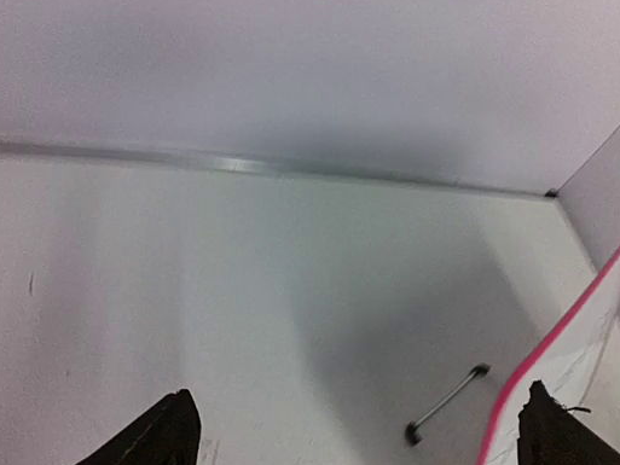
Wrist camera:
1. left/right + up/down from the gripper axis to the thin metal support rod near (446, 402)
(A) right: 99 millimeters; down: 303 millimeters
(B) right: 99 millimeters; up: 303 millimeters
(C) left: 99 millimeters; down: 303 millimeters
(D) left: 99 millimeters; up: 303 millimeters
(A) right: 99 millimeters; down: 303 millimeters
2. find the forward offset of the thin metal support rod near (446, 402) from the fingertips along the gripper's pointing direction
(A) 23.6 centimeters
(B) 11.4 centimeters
(A) 23.6 centimeters
